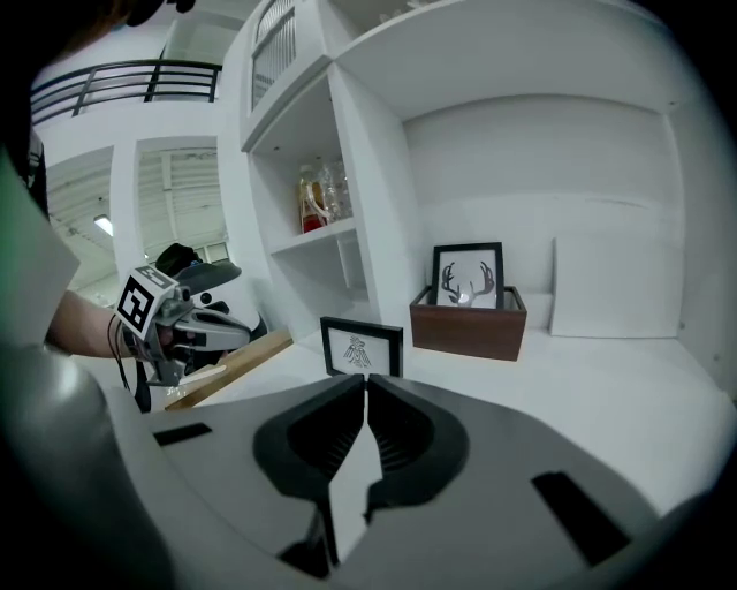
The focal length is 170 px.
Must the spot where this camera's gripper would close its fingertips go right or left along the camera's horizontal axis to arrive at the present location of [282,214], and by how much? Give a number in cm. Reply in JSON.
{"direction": "left", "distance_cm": 20.9}

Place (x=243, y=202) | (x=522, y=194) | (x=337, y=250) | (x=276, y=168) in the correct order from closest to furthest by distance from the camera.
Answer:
1. (x=522, y=194)
2. (x=276, y=168)
3. (x=337, y=250)
4. (x=243, y=202)

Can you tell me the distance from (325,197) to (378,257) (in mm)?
124

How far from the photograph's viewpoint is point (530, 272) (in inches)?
11.57

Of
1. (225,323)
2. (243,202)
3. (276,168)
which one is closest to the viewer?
(225,323)

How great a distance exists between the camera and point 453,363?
28.2cm

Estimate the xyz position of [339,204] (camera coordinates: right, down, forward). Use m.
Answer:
(-0.046, -0.128, 0.235)

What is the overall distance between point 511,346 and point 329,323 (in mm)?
313

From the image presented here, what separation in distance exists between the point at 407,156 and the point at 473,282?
1.027 ft

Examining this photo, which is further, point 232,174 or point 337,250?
point 232,174

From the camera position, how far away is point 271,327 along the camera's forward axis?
115.1cm

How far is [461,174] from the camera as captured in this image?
0.313 meters

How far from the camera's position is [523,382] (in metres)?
0.199

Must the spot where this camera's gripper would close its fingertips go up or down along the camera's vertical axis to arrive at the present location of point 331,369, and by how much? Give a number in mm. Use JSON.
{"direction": "down", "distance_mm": 91}

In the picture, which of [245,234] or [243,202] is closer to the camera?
[243,202]

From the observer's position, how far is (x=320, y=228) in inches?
9.75

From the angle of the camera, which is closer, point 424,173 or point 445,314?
point 445,314

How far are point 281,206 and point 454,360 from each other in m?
0.504

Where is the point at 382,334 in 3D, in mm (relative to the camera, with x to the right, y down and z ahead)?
(16, 58, 235)

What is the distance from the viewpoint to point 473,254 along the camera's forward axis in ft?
1.133

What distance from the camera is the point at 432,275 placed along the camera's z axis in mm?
392

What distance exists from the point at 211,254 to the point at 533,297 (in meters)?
4.571

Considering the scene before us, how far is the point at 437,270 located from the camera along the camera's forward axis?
0.388 meters

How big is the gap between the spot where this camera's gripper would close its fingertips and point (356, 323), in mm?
157

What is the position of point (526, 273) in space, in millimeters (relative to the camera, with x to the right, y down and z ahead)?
(334, -40, 299)

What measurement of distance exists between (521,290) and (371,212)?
35.5 cm

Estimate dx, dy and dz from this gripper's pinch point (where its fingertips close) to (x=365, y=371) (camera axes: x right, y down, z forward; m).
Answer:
(-0.002, 0.074, 0.156)
